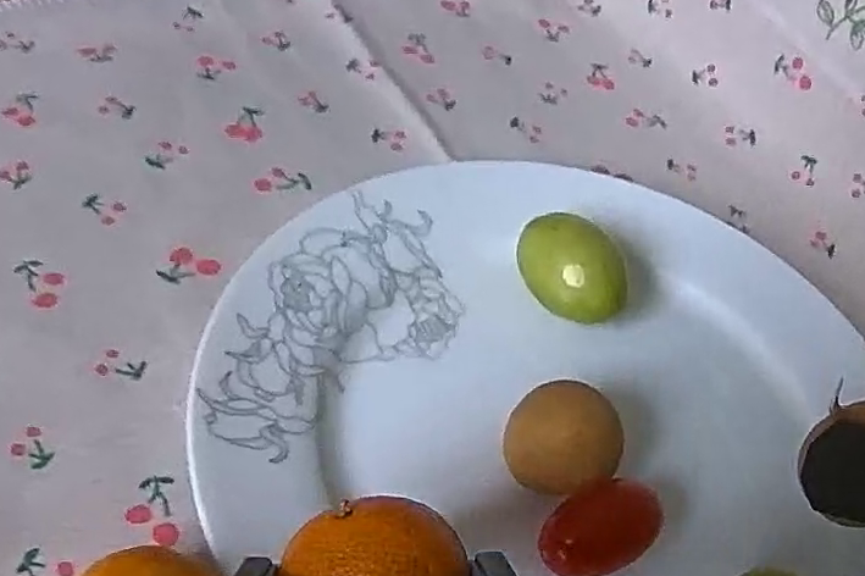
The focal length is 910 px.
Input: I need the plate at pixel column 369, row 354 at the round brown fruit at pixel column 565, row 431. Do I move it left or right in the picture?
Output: right
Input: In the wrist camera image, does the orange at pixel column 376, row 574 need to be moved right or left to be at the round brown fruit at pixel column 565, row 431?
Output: right
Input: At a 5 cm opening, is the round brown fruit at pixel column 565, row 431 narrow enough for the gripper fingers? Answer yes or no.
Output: yes
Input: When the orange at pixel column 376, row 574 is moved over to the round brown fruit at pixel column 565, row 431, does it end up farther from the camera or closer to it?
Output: farther
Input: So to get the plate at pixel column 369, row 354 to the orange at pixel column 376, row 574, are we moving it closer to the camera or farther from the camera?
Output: closer
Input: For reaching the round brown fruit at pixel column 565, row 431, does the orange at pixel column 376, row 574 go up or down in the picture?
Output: up
